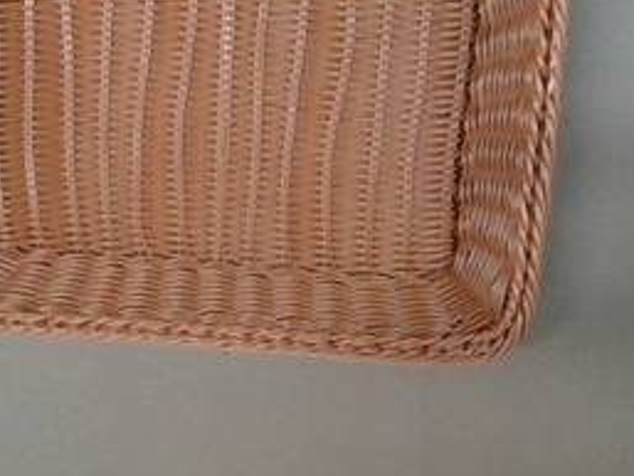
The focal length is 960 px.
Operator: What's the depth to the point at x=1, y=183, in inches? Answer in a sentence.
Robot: From the viewpoint of this photo, the point at x=1, y=183 is 21.8 inches away.
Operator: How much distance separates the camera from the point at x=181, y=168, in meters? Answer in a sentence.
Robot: The camera sees the point at x=181, y=168 at a depth of 0.555 meters.
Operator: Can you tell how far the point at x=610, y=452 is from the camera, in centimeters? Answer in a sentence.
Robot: The point at x=610, y=452 has a depth from the camera of 58.4 centimeters.
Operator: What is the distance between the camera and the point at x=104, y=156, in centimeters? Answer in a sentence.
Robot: Measured from the camera, the point at x=104, y=156 is 55.3 centimeters away.
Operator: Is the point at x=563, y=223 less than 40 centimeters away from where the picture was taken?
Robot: No
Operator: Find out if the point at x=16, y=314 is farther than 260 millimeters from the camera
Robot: Yes
